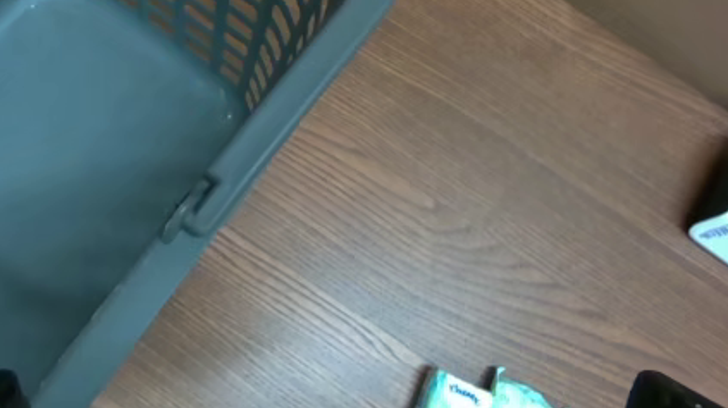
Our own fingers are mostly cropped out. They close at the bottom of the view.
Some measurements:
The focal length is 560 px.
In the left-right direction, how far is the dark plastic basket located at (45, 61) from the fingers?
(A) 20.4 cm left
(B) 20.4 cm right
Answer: A
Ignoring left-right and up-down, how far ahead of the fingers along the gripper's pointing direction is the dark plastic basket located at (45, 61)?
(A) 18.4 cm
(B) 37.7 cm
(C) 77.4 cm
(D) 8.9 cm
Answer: B
